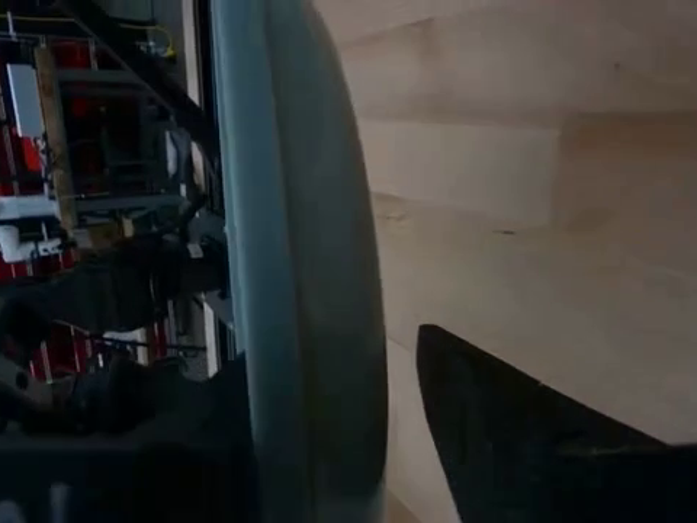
The spot at (170, 254) appears at a camera distance of 49 cm.
The distance from the camera to the spot at (590, 390) comes out to 19 cm.
The camera sees the spot at (413, 143) at a depth of 26 cm.
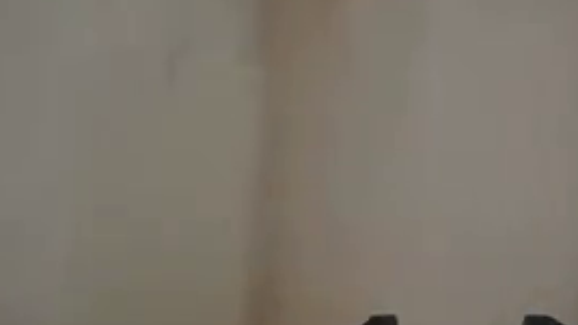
The spot at (544, 78) appears at a camera distance of 20 cm.
The distance from the camera to the spot at (229, 222) comes out to 18 cm.
The camera sees the spot at (188, 33) at a depth of 19 cm.
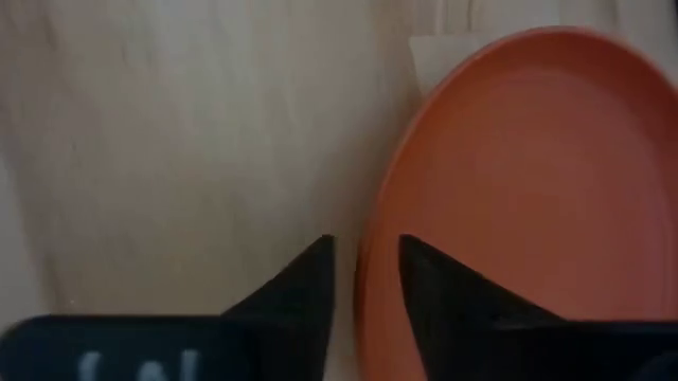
The spot at (426, 192) appears at a camera distance of 13 cm.
The distance from the camera to the spot at (46, 198) comes out to 10 cm.
The camera sees the spot at (23, 175) at a depth of 10 cm.
